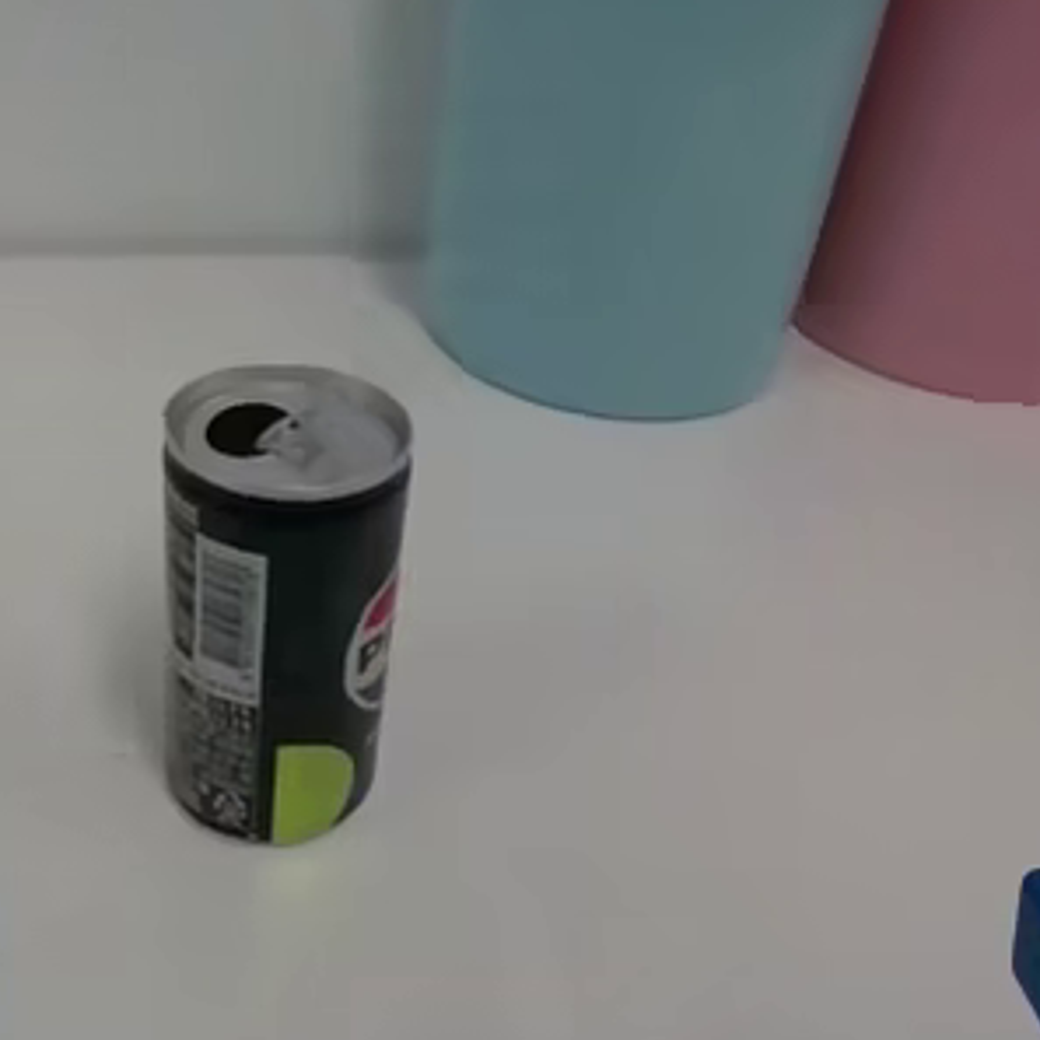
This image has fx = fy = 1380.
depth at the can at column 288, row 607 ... 29 cm
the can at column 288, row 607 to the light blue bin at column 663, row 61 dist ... 25 cm
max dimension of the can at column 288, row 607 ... 11 cm
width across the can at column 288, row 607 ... 5 cm
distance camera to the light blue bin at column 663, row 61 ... 44 cm
